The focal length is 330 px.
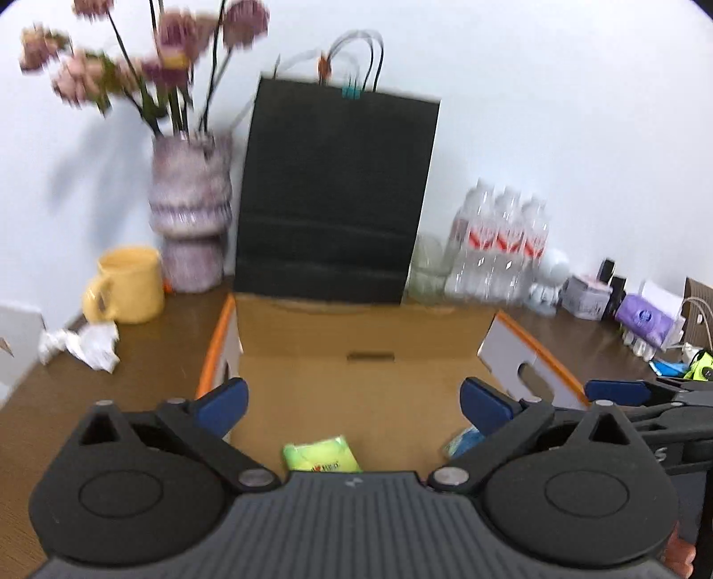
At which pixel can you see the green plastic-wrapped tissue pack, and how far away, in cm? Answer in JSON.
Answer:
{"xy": [322, 453], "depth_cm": 22.6}

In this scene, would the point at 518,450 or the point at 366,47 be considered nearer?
the point at 518,450

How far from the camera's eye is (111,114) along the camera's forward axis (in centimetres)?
41.8

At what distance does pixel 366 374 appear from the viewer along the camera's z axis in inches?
14.47

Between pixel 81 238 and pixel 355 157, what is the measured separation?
22.48 inches

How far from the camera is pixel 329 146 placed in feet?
1.35

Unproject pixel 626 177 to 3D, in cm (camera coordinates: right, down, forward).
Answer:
(66.7, -29.6, 56.8)

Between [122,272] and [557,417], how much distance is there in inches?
17.33

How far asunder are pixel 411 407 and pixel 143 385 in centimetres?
28.0

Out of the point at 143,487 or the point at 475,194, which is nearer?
the point at 143,487

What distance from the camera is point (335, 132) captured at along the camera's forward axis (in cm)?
40.4

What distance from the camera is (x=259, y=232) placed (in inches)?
17.46

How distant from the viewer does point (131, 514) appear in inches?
1.56

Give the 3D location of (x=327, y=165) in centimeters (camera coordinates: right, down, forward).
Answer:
(-3.6, -17.9, 42.0)

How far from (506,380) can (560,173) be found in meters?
0.47

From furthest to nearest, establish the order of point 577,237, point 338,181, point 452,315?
1. point 577,237
2. point 338,181
3. point 452,315

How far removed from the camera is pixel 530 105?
49.3 centimetres

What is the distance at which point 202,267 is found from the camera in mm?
469
